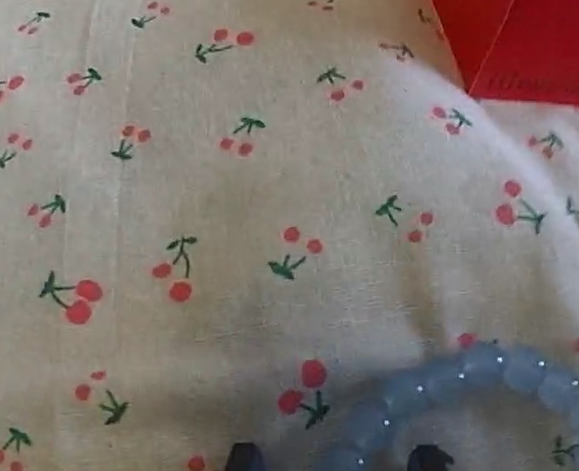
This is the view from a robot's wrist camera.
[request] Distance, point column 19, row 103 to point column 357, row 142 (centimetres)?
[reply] The distance is about 11.2 centimetres.
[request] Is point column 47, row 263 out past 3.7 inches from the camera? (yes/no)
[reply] yes
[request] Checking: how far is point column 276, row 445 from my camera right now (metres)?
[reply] 0.114 metres or so.
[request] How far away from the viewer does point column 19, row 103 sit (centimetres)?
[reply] I'd estimate 16.1 centimetres.
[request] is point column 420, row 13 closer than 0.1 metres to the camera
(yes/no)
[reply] no
